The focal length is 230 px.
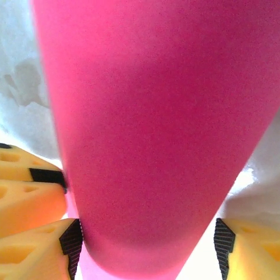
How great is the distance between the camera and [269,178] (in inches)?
3.08

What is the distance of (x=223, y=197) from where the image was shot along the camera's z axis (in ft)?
0.287

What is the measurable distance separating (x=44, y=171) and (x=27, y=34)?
0.074 m

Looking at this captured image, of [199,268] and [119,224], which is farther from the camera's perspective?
[199,268]

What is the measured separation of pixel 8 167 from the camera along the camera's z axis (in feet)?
0.360

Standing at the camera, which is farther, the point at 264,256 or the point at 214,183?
the point at 214,183

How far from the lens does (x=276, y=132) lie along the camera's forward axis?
7.2cm

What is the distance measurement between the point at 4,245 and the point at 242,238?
73mm

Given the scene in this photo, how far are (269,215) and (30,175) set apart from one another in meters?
0.107

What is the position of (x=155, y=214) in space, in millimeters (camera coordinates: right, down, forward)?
(6, 28, 85)

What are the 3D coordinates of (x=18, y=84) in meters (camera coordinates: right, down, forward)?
(-0.077, -0.035, 0.146)

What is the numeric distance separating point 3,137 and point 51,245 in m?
0.148

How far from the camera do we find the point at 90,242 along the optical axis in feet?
0.348

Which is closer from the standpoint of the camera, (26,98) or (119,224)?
(119,224)

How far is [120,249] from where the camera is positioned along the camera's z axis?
0.323 ft

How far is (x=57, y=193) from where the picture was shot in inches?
4.07

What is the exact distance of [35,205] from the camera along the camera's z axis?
93 mm
